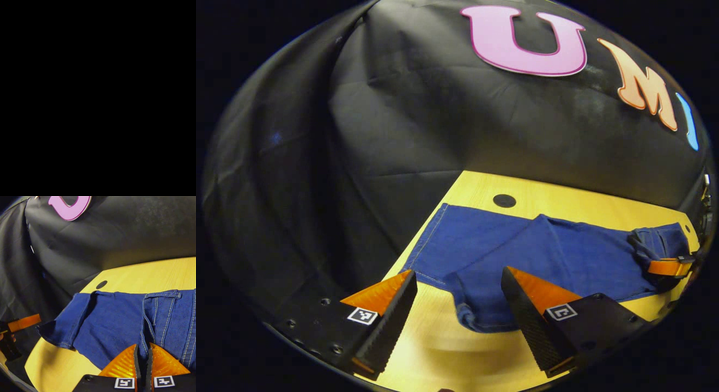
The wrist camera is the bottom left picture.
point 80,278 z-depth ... 721 mm
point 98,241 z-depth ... 468 mm
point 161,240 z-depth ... 301 mm
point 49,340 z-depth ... 286 mm
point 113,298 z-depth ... 286 mm
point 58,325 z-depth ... 311 mm
